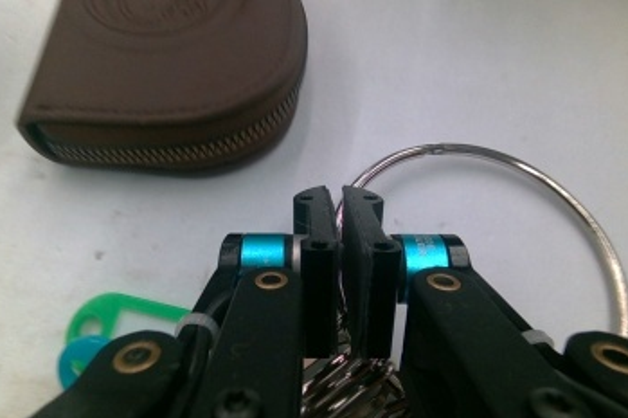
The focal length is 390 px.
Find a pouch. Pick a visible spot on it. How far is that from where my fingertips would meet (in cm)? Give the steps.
Where the fingertips would meet: pixel (334, 241), depth ≈ 11.4 cm
Pouch: pixel (164, 92), depth ≈ 11.0 cm
Ahead = object depth − fingertip depth = 11.0 − 11.4 = -0.4 cm
Right of the fingertips ≈ -4.8 cm
Down from the fingertips ≈ -4.2 cm
Distance = √(ahead² + right² + down²) = √((-0.4)² + (-4.8)² + (-4.2)²) = 6.4 cm
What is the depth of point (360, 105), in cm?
14.6
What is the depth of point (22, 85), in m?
0.147
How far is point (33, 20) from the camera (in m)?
0.164
